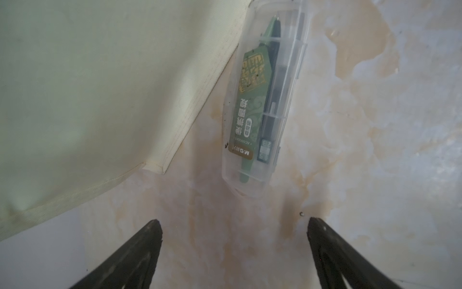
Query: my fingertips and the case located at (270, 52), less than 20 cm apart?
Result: yes
